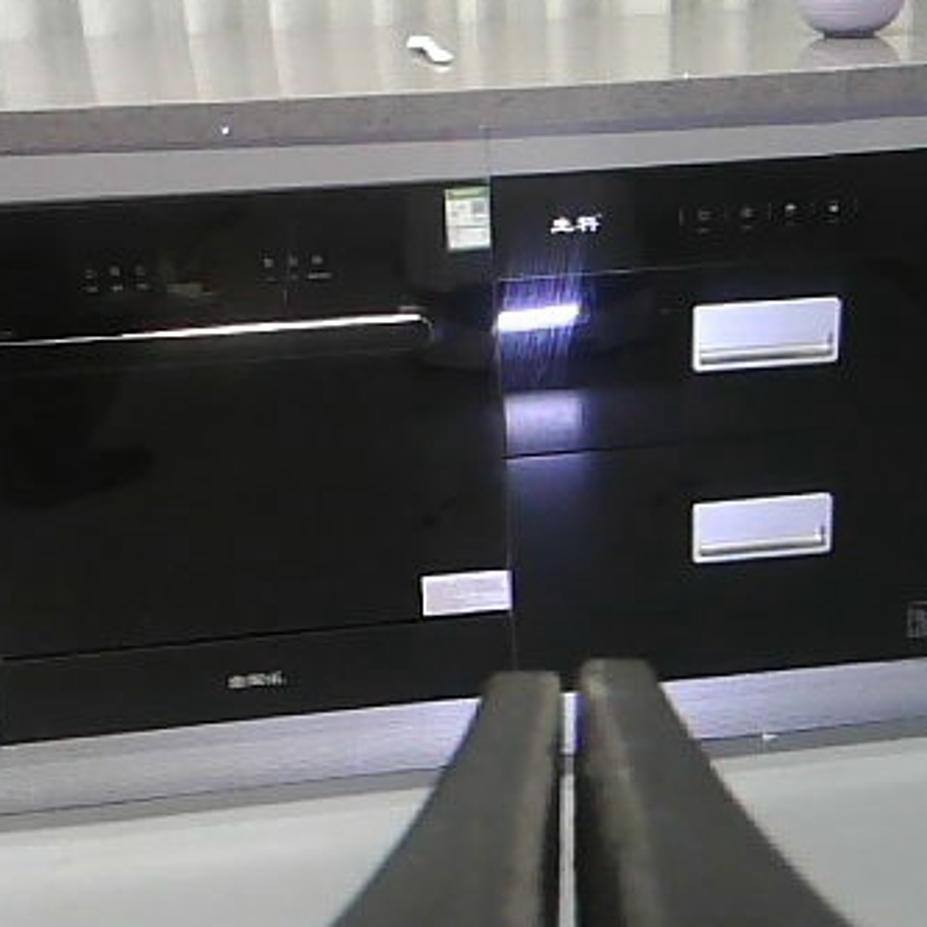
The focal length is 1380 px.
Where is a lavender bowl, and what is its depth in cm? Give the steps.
Location: (856, 6)
Edges: (800, 8), (900, 8)
Apparent size = 900 - 800 = 100 px
Physical size: about 11.2 cm
Depth = focal length * physical size / apparent size = 1380 * 11.2 / 100 = 154.6 cm
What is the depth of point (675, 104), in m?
1.37
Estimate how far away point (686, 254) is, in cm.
144.5
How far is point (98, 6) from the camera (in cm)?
189.7
